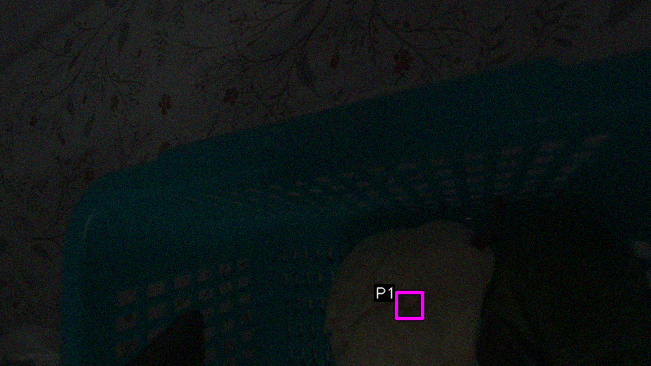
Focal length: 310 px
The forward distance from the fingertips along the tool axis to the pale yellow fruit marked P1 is 1.8 centimetres.
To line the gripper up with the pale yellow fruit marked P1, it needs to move 2.7 centimetres right.
